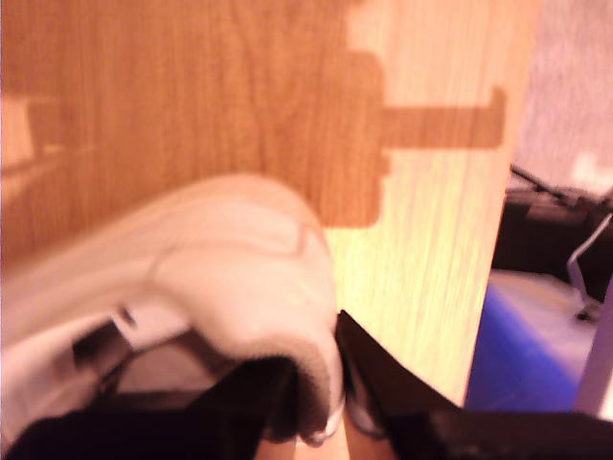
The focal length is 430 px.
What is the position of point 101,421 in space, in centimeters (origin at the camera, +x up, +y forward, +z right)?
(-2.5, 5.7, -2.7)

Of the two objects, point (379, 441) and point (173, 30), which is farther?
point (173, 30)

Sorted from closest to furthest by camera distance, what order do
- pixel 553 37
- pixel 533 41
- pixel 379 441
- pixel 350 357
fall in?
pixel 379 441 < pixel 350 357 < pixel 533 41 < pixel 553 37

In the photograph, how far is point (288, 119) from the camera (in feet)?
0.581

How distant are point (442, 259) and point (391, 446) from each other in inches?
5.11

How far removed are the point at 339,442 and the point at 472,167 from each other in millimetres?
147

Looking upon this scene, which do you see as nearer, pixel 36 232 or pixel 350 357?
pixel 350 357

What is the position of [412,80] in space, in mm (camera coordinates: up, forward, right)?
(59, 172, 39)

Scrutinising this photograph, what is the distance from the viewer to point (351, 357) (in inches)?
3.95

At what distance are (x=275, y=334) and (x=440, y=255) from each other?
114 millimetres

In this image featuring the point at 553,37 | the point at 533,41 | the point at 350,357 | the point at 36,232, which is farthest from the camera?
the point at 553,37

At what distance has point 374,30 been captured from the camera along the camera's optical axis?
6.61 inches

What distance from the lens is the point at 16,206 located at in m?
0.190

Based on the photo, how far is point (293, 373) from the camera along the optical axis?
10.0 centimetres

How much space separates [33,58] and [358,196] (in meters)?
0.143

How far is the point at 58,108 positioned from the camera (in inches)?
7.05

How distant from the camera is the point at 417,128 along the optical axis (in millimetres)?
177

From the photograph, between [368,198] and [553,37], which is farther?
[553,37]

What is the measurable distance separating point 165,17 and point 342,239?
0.370 feet

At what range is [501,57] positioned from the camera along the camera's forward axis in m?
0.169

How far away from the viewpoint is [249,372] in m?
0.092

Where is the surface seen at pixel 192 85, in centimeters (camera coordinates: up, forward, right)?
(5.8, 17.5, -4.8)

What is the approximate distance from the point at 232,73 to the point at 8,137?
99 millimetres
